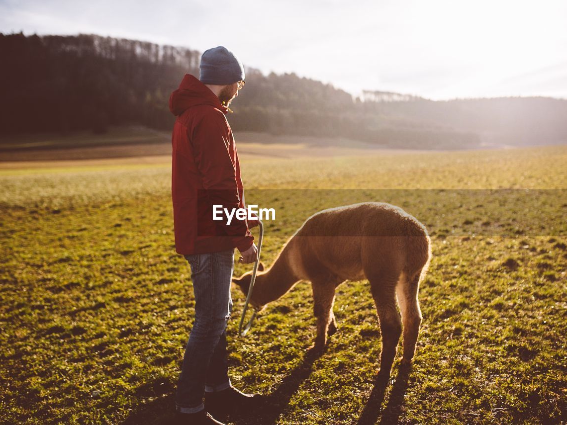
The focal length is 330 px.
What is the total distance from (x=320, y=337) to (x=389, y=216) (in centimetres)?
196

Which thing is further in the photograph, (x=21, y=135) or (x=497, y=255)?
(x=21, y=135)

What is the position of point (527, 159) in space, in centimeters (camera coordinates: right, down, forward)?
(2365, -515, 3111)

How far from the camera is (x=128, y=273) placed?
26.6ft

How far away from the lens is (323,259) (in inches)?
168

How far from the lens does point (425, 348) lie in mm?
4317

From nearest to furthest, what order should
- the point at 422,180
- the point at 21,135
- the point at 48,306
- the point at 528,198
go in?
the point at 48,306, the point at 528,198, the point at 422,180, the point at 21,135

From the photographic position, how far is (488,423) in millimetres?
3142

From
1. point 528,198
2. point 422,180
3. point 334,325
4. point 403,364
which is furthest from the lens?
point 422,180

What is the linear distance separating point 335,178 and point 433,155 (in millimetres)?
29642

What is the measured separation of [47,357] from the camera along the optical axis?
4.82 meters

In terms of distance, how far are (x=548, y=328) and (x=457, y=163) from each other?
31983 mm

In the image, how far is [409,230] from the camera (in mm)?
3723

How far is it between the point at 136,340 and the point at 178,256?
4.16m

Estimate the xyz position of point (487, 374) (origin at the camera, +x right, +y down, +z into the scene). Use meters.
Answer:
(2.37, 1.88, 3.76)

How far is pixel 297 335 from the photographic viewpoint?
16.1 feet

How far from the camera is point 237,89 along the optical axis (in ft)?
9.60

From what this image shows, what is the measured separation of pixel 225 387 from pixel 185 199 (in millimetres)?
2147

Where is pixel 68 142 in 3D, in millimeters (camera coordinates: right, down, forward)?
(-45433, -14877, 71126)

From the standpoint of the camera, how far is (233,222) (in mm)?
2685

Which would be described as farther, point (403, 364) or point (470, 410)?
point (403, 364)

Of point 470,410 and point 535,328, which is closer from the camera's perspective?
point 470,410

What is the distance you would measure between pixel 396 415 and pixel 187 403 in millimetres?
2088
